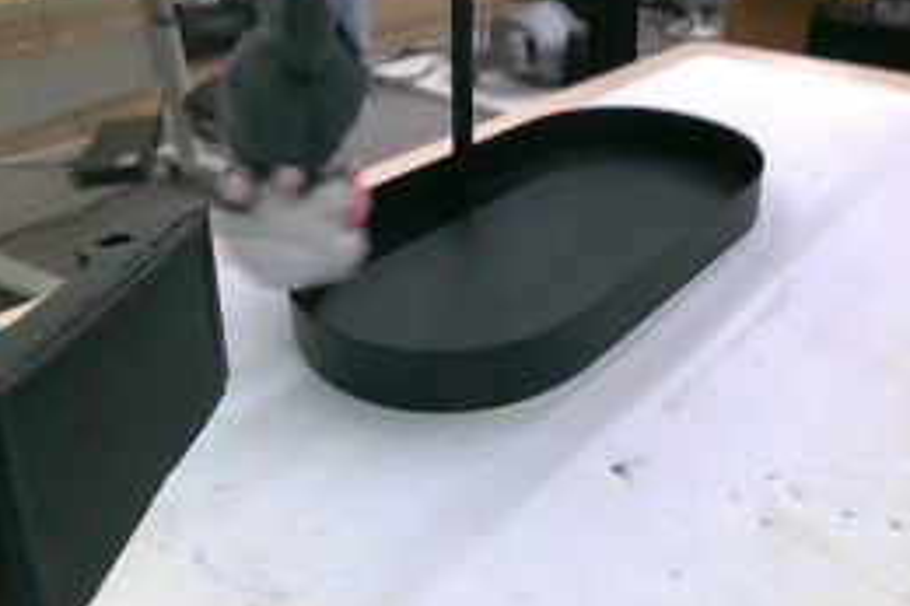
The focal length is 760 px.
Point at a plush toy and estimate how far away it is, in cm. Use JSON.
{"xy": [292, 82], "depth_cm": 30.9}
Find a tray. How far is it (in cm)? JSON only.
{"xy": [547, 232], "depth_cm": 42.2}
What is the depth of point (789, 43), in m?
2.329
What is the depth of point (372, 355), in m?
0.288
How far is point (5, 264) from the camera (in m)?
1.572
